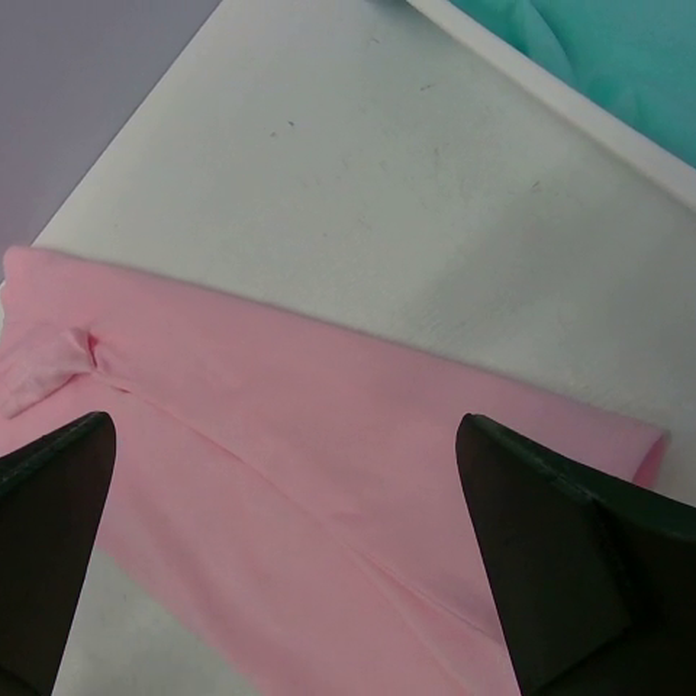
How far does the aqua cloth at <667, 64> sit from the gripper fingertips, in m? 0.222 m.
